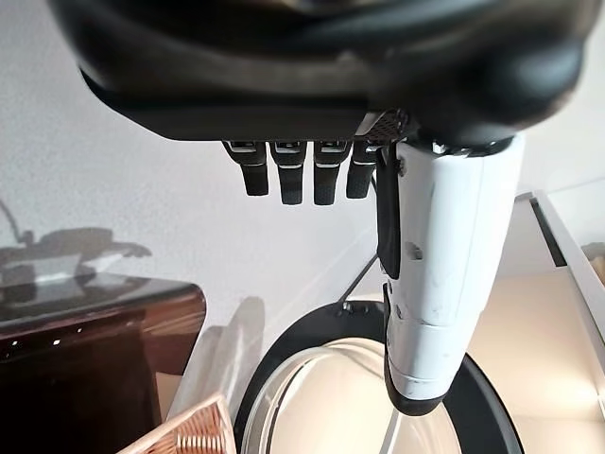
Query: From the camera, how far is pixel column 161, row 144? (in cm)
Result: Close to 72.8 cm.
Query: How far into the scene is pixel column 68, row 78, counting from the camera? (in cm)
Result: That's 59.8 cm.
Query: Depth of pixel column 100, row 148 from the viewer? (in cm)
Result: Somewhere near 62.2 cm.
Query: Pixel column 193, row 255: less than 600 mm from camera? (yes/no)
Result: no
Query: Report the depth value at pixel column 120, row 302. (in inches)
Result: 11.7 in from the camera.
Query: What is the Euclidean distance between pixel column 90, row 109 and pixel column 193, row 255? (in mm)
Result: approx 369 mm
